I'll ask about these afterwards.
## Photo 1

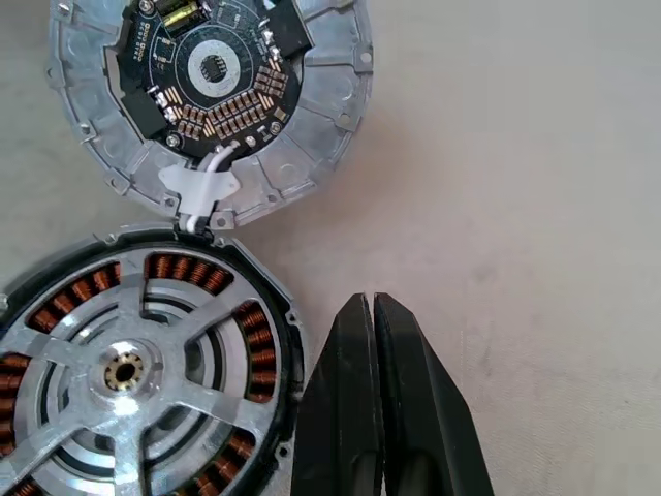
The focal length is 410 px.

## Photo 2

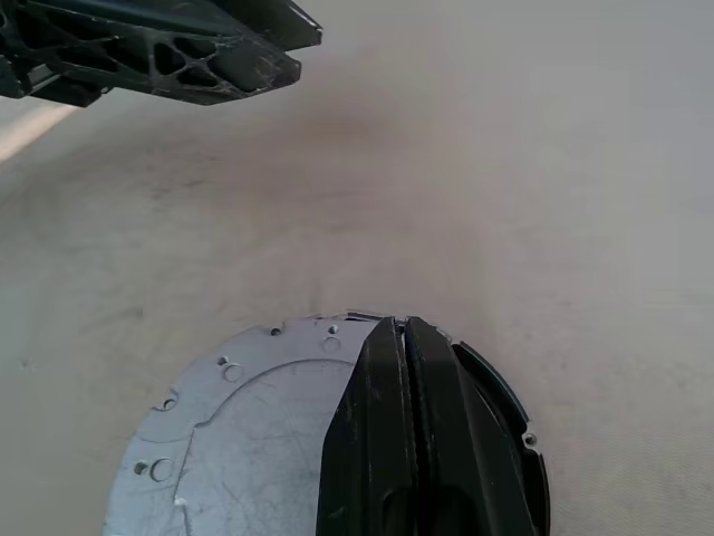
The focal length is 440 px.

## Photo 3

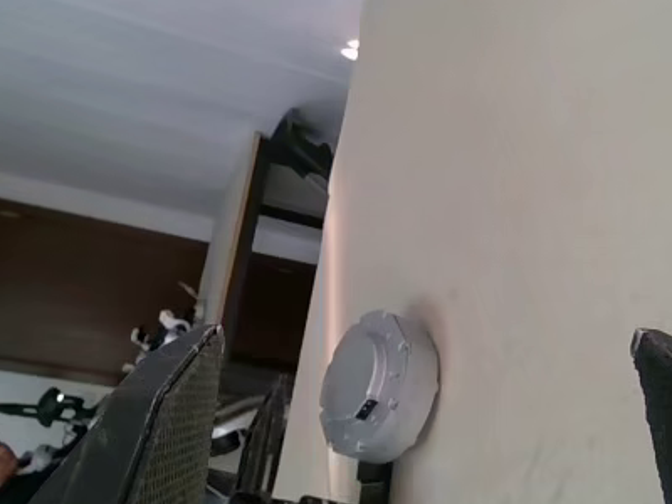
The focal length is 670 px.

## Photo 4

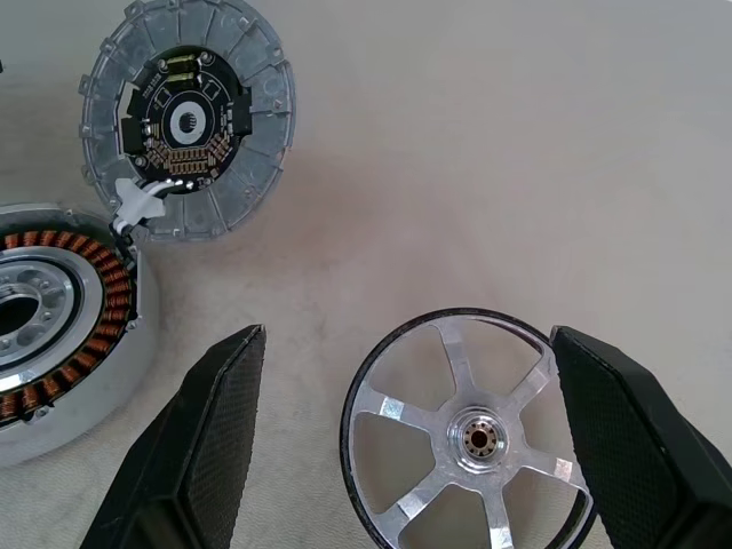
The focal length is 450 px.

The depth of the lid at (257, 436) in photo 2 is 9.7 centimeters.
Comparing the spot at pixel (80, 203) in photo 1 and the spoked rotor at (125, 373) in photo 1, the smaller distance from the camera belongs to the spoked rotor at (125, 373) in photo 1.
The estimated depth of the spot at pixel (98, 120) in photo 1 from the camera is 12.0 centimeters.
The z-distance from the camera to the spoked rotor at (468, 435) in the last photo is 12.8 centimeters.
